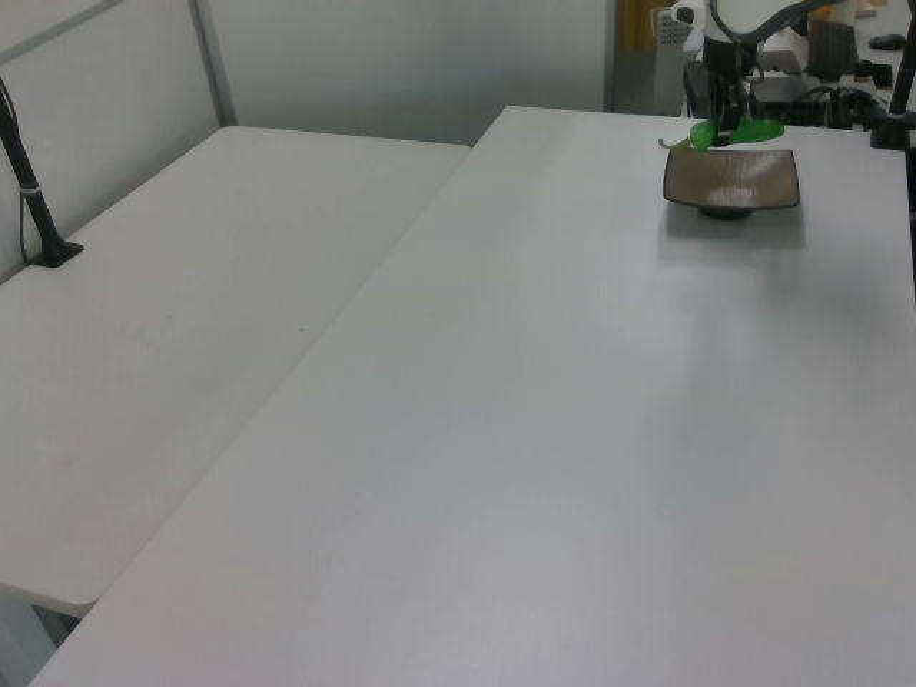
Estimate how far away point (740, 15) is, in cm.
107.5
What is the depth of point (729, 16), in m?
1.088
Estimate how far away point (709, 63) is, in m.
1.273
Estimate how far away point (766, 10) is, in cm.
105.5
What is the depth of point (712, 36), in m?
1.235
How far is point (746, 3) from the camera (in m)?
1.063
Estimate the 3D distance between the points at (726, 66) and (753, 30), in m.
0.178
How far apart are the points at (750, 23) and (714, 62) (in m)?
0.189
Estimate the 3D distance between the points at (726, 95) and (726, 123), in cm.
4.7
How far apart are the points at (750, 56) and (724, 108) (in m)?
0.078
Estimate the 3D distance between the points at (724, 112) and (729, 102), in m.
0.015
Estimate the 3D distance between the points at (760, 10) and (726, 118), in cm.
24.6
